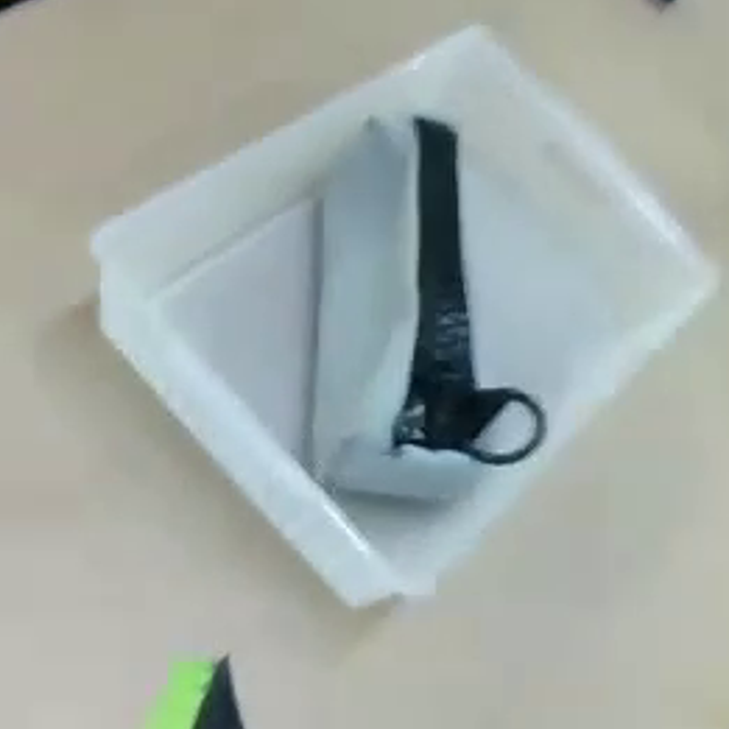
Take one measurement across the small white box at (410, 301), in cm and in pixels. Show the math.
True size: about 21.1 cm
Endpoints: (265, 138), (551, 459)
Size in pixels = sqrt((551 - 265)^2 + (459 - 138)^2) = 430 px
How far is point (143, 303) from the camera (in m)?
0.424
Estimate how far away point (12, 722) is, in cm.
38.9
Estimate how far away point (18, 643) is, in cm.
40.5
